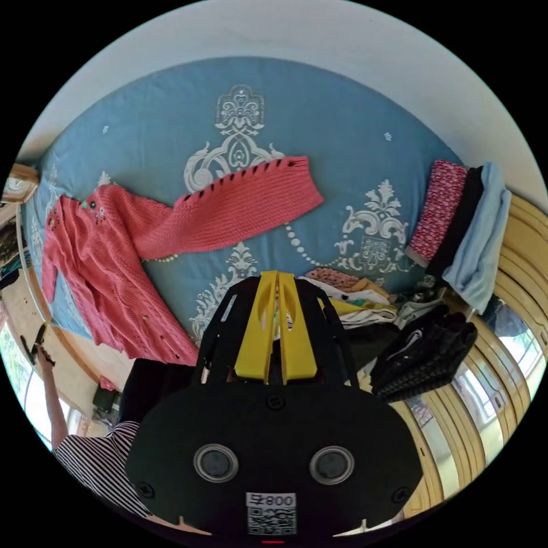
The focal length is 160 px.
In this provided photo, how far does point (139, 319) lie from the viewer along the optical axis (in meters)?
0.41

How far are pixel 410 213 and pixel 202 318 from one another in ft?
2.50

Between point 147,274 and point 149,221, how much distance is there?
0.17 metres

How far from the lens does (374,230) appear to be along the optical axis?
40.2 cm

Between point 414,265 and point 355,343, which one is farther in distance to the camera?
point 414,265

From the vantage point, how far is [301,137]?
270 millimetres

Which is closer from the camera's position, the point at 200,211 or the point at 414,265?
the point at 200,211

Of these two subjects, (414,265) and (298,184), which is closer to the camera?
(298,184)

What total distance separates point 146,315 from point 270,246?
46.9 centimetres

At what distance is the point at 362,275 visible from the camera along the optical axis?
471 mm

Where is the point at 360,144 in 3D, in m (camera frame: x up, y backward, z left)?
(0.336, -0.282, -0.211)

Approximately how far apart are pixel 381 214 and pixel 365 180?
0.11 meters

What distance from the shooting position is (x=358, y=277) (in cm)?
47.2

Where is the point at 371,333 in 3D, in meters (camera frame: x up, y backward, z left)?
(-0.129, -0.325, -0.226)

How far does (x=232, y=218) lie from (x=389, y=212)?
0.44 meters

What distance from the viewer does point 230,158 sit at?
0.28 m

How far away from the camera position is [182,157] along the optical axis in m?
0.26

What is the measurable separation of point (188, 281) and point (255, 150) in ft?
1.21

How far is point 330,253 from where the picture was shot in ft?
1.38

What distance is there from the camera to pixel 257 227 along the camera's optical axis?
347 millimetres

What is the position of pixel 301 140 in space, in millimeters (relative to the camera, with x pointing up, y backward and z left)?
(306, -274, -55)
